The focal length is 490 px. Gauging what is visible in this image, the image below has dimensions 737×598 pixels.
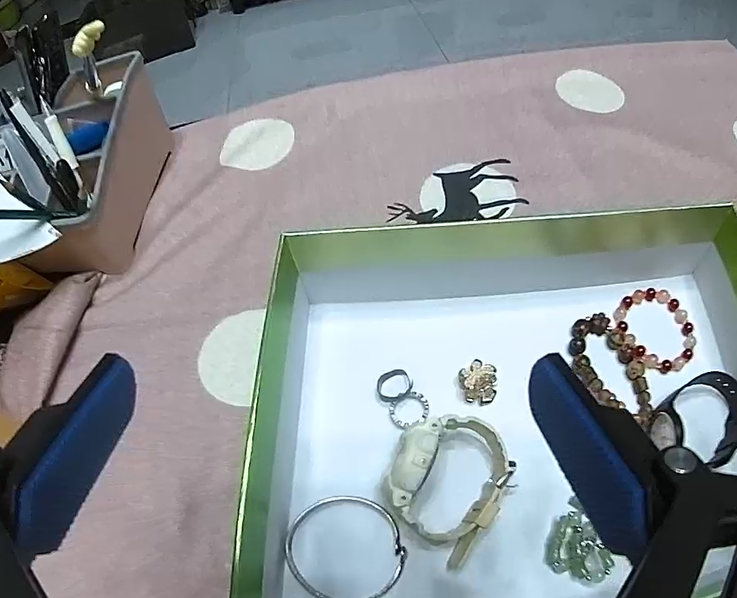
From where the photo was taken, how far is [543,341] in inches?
11.15

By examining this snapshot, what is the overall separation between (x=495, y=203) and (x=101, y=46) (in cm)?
157.6

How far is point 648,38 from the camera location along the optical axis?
4.029 feet

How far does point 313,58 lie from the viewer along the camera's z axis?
128.6cm

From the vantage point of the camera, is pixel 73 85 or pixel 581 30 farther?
pixel 581 30

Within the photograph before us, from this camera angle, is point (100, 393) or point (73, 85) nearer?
point (100, 393)

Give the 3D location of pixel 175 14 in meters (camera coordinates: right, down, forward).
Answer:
(-0.624, -0.909, 1.295)

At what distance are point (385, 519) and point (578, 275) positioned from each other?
181 mm

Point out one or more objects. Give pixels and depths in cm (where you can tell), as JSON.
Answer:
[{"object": "cream watch", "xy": [414, 461], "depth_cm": 21.7}, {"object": "red bead bracelet", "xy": [652, 295]}, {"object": "gold brooch", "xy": [479, 380], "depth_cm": 26.3}, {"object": "black watch", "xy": [735, 414]}, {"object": "green box", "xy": [505, 224], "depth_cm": 24.5}, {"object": "silver bangle", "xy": [291, 545]}]

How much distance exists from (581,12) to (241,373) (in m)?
1.641

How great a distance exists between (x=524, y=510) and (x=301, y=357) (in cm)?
15.6

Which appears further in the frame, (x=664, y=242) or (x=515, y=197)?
(x=515, y=197)

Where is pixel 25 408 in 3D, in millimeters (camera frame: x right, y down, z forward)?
(-235, 88, 275)

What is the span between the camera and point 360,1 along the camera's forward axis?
1.459 m

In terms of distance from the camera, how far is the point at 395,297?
0.995 feet

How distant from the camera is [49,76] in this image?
0.315 metres

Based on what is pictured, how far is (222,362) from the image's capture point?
0.987 ft

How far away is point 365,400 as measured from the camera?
0.278 metres
